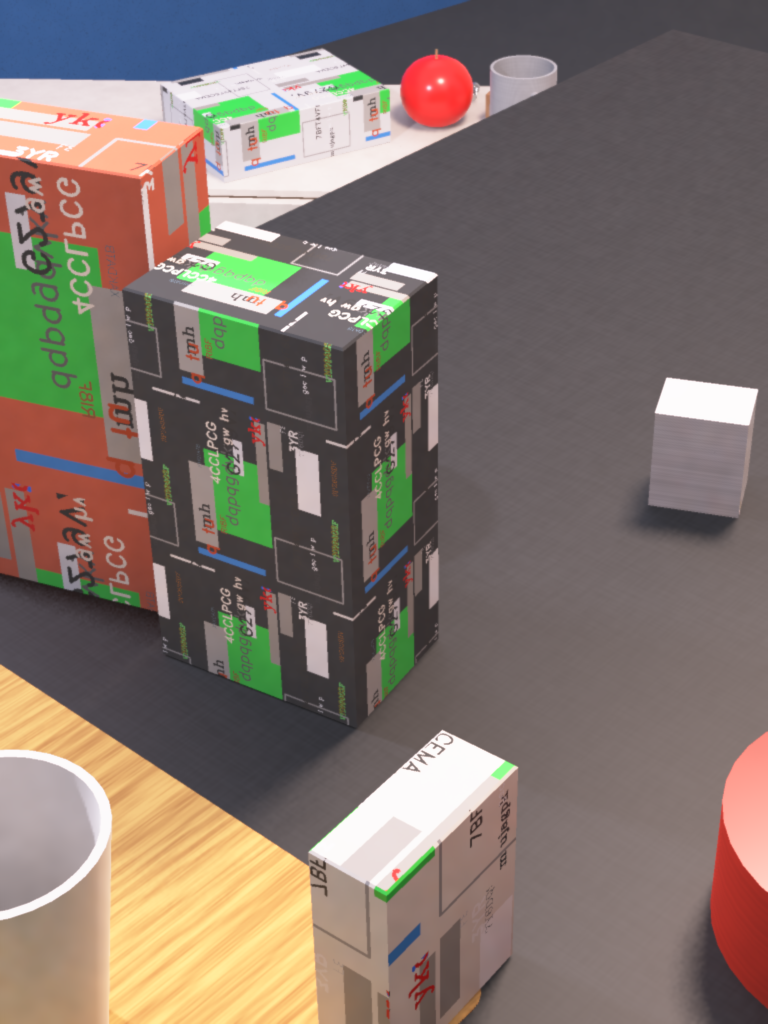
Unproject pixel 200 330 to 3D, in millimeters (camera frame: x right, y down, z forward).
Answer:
(-65, -65, 634)

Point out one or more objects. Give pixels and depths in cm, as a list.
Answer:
- block (702, 447): 79.9 cm

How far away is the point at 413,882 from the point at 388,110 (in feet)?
5.202

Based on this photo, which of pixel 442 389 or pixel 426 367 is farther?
pixel 442 389

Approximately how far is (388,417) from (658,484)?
212mm

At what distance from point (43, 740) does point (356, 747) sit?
0.123m

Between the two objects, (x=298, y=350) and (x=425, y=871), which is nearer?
(x=425, y=871)

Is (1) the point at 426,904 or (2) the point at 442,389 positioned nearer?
(1) the point at 426,904

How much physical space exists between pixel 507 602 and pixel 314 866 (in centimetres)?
25.8

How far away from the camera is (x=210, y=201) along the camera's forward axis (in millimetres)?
1927

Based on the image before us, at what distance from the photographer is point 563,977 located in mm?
594

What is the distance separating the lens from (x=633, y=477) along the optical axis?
844 millimetres

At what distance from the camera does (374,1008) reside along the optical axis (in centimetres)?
54.3

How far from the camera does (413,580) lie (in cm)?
70.5

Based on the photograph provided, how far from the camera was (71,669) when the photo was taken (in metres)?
0.733

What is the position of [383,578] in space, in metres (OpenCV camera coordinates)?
(0.000, 0.025, 0.681)

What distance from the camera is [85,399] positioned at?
71.3 centimetres

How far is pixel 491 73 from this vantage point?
191.9 cm
